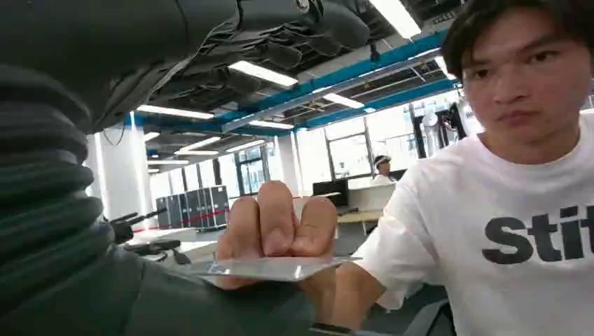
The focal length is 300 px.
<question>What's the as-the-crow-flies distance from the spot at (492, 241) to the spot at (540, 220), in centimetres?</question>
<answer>6.7 cm</answer>
